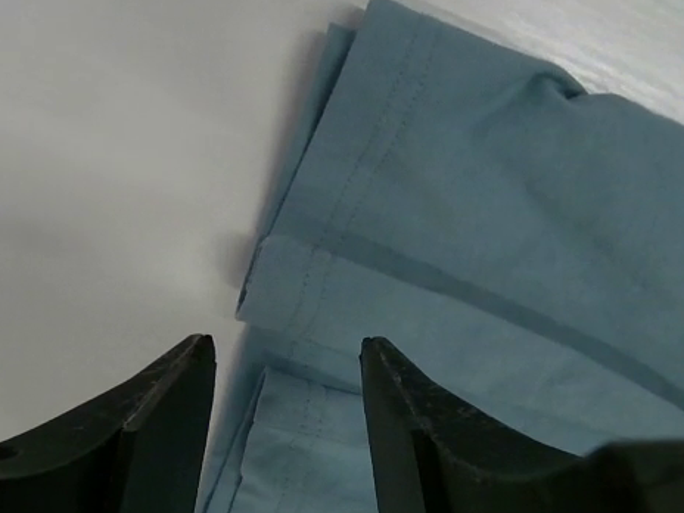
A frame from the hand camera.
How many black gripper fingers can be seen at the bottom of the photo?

There are two black gripper fingers.

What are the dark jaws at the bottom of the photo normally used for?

They are normally used for gripping and picking things up.

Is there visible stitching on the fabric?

Yes, lines of stitching run along the fabric near its edge.

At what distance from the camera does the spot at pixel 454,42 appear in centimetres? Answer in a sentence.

From the viewpoint of this photo, the spot at pixel 454,42 is 18.2 cm away.

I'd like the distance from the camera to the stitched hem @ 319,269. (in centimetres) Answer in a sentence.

As far as I can tell, the stitched hem @ 319,269 is 18.8 cm from the camera.

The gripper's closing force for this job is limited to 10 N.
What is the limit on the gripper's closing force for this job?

The closing force is limited to 10 N.

